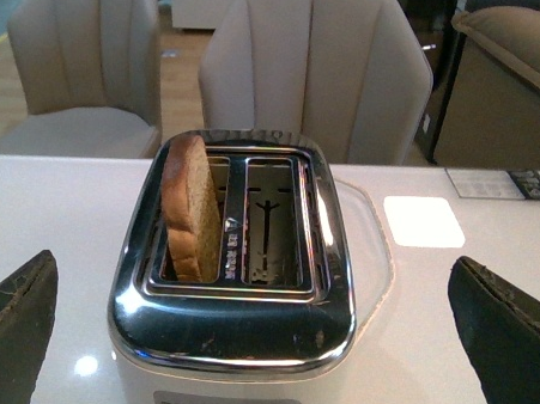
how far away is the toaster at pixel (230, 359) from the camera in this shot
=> 25.9 cm
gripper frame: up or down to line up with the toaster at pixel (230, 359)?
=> Down
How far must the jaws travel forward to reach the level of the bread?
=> 20.1 cm
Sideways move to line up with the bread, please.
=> Left by 2.7 cm
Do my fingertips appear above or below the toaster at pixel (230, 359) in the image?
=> Above
